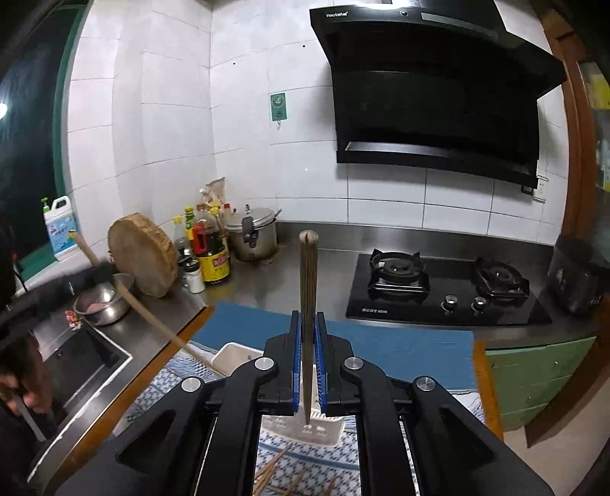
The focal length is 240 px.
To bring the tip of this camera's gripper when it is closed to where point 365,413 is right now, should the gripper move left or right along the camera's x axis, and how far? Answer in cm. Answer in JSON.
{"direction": "right", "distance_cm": 1.7}

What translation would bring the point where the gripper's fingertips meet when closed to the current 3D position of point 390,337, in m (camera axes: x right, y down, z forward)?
(0.193, 0.139, 0.351)

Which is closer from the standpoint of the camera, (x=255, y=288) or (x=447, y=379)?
(x=447, y=379)

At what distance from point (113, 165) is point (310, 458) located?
3.931ft

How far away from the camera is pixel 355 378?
74mm

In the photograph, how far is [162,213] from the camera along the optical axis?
0.792m

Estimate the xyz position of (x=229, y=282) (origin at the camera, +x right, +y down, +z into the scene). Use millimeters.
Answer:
(-276, 83, 831)

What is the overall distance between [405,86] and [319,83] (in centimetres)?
35.4

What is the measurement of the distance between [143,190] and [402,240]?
1.070m

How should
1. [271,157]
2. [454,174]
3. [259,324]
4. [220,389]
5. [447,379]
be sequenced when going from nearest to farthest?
[220,389], [447,379], [259,324], [454,174], [271,157]

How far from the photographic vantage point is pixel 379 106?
2.261 ft

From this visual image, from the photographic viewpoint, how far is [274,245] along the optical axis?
1.014m

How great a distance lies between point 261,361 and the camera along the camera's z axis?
0.079 m

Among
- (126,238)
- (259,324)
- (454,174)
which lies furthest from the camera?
(454,174)

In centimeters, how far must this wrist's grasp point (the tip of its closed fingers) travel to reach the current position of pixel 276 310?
55.9

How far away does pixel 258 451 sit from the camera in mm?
282

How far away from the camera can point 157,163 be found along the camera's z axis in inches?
28.41

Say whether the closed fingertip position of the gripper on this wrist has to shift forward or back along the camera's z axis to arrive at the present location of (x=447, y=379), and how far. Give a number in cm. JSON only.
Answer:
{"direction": "forward", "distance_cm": 23.4}

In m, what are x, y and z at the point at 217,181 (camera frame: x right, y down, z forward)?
(-0.416, -0.372, 1.029)

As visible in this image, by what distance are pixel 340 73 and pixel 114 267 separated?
119.5 cm

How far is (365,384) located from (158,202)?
0.946 metres

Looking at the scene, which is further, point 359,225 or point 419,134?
point 359,225

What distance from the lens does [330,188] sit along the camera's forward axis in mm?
962

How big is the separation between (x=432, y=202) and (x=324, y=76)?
0.692 metres

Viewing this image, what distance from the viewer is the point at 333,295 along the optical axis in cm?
73.0

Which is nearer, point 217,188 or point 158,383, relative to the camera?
point 158,383

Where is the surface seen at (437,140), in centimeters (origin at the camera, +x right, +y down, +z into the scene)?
(49.1, -44.0, 68.4)
